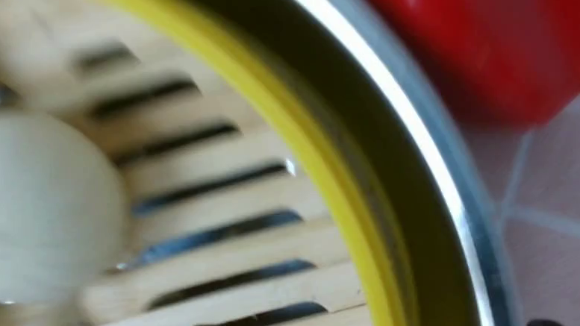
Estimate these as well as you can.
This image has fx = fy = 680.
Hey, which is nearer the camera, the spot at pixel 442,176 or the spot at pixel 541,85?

the spot at pixel 442,176

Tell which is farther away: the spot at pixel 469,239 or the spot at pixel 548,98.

the spot at pixel 548,98

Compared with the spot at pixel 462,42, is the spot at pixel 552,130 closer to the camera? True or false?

false

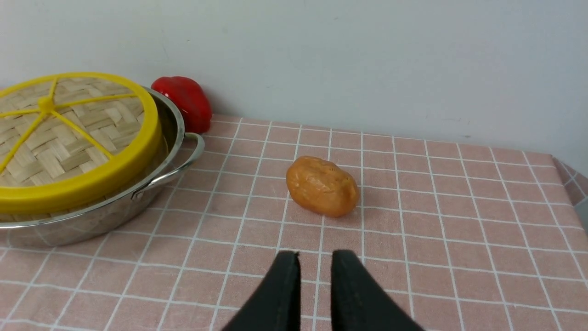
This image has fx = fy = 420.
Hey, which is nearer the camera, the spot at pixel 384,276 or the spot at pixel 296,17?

the spot at pixel 384,276

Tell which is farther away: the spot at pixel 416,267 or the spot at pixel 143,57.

the spot at pixel 143,57

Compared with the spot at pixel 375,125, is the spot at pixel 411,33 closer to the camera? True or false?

true

